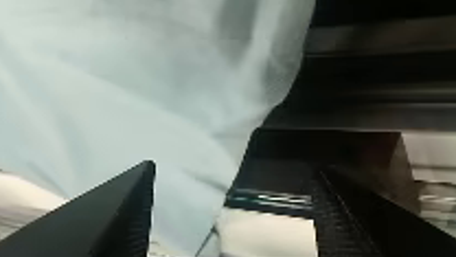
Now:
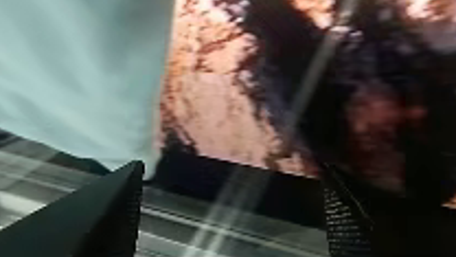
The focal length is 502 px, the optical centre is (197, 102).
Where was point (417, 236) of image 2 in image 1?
on the gripper
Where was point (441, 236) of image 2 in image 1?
on the gripper
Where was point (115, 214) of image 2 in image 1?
on the gripper
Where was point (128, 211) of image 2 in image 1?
on the gripper
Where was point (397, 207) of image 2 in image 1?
on the gripper
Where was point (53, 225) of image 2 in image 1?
on the gripper
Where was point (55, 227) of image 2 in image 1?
on the gripper
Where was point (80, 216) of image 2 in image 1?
on the gripper
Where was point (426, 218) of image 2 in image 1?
on the gripper
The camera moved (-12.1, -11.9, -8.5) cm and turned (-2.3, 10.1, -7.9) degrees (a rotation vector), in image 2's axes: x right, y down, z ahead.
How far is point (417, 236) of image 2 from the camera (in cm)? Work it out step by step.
Same point in image 1: it moves with the camera, so can't triangulate
Depth by eye ≈ 11.1 cm
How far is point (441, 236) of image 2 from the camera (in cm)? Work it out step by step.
Same point in image 1: it moves with the camera, so can't triangulate
Depth by eye ≈ 11.1 cm
